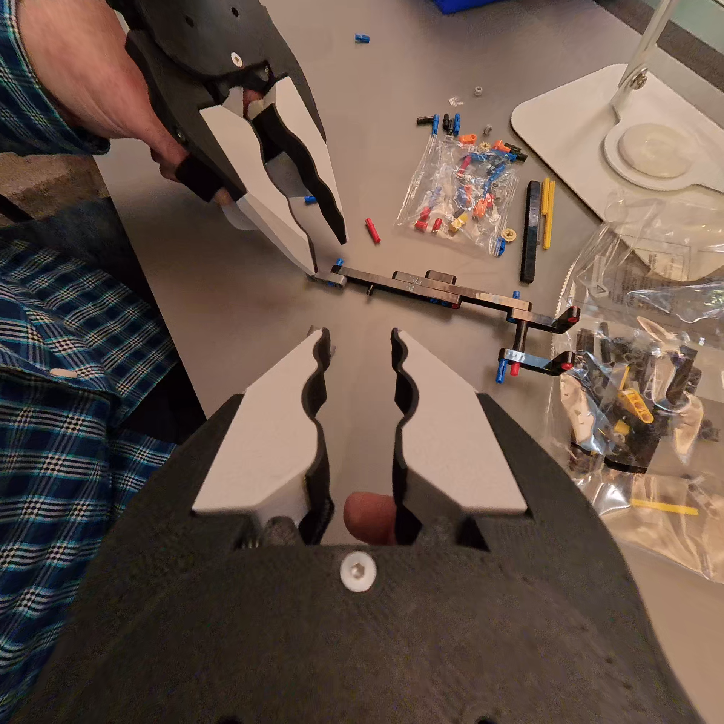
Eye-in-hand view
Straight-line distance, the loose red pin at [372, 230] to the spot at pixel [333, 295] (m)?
Roughly 0.067 m
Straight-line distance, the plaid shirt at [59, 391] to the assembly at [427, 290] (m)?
Roughly 0.241 m
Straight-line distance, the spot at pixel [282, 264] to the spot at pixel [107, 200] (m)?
Roughly 0.234 m
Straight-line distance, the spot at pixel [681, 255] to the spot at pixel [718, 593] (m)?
Roughly 0.235 m
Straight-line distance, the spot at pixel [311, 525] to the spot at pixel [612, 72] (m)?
Roughly 0.509 m
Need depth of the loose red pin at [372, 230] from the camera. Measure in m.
Roughly 0.254 m
